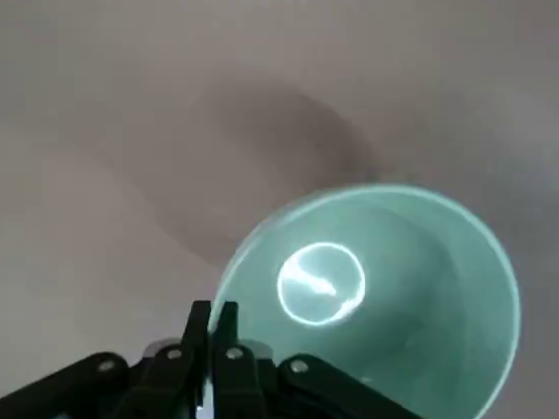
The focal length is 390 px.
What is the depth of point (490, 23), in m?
0.17
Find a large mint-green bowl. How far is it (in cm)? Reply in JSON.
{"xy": [384, 281], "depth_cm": 18.2}
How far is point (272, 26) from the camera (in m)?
0.19
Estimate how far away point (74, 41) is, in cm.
21.2
